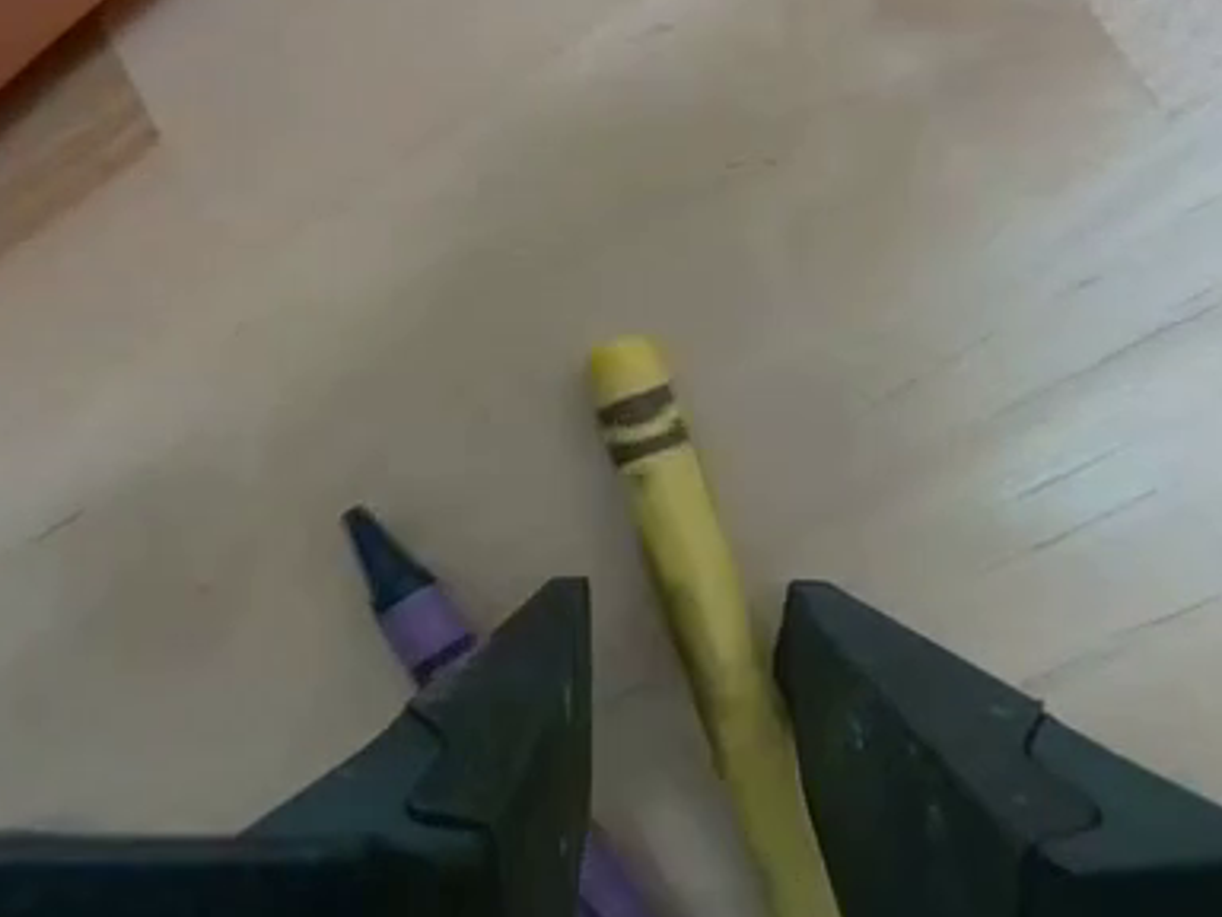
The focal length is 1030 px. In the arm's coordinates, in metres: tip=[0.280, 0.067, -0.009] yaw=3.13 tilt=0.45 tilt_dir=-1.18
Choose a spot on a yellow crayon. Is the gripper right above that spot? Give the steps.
Yellow crayon: pixel (698, 571)
Where the gripper would land: (696, 625)
Error right in the picture ~ 0.000 m
Error up in the picture ~ 0.006 m
Picture right, in the arm's axes = (cos(yaw), sin(yaw)) = (cos(3.13), sin(3.13)) = (-1.000, 0.012)
Picture up, in the arm's axes = (-sin(yaw), cos(yaw)) = (-0.012, -1.000)
Move = error right * picture right + error up * picture up = 0.000 * (-1.000, 0.012) + 0.006 * (-0.012, -1.000) = (0.000, -0.006) m
Goal = tip + move = (0.280, 0.067) + (0.000, -0.006) = (0.280, 0.061) m
Length of the move = sqrt(0.000**2 + (-0.006)**2) = 0.006 m
Lined up (within 0.02 m)? 0.006 < 0.02, so yes
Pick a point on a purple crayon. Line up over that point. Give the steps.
Purple crayon: pixel (428, 628)
Where the gripper would land: (696, 625)
Error right in the picture ~ -0.031 m
Error up in the picture ~ 0.000 m
Picture right, in the arm's axes = (cos(yaw), sin(yaw)) = (cos(3.13), sin(3.13)) = (-1.000, 0.012)
Picture up, in the arm's axes = (-sin(yaw), cos(yaw)) = (-0.012, -1.000)
Move = error right * picture right + error up * picture up = -0.031 * (-1.000, 0.012) + 0.000 * (-0.012, -1.000) = (0.031, 0.000) m
Goal = tip + move = (0.280, 0.067) + (0.031, 0.000) = (0.311, 0.067) m
Length of the move = sqrt(0.031**2 + 0.000**2) = 0.031 m
Already lined up (within 0.02 m)? 0.031 >= 0.02, so no
